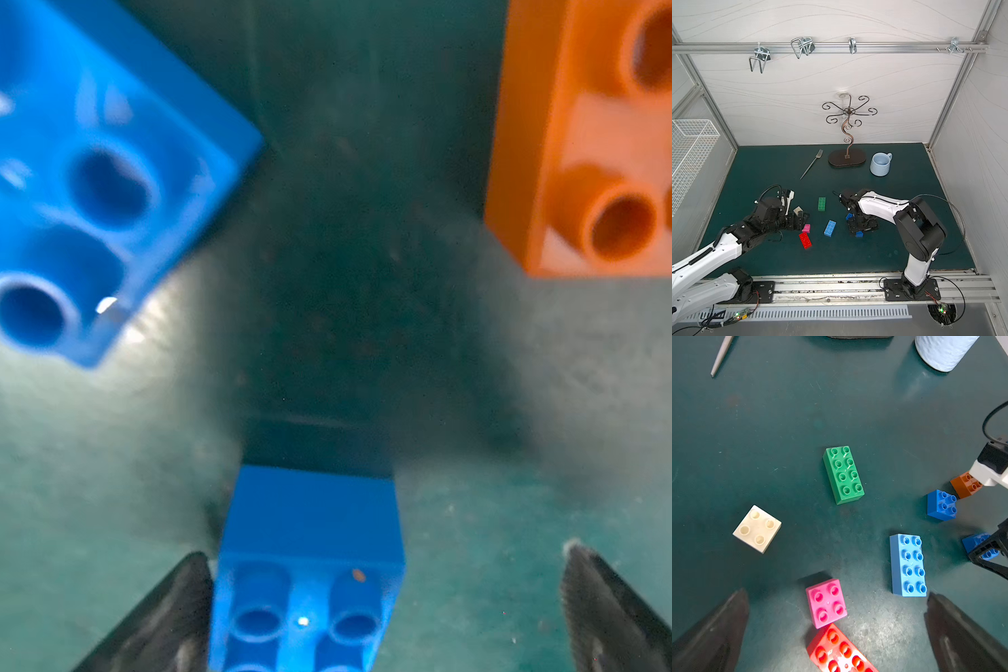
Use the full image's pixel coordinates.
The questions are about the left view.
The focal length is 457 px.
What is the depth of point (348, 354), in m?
0.08
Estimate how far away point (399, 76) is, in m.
0.06
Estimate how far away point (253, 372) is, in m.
0.08
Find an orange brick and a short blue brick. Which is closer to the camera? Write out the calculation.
Orange brick: pixel (669, 111), depth ≈ 5.1 cm
Short blue brick: pixel (306, 582), depth ≈ 7.9 cm
Compare the depths: 5.1 < 7.9
Closer to the camera: orange brick
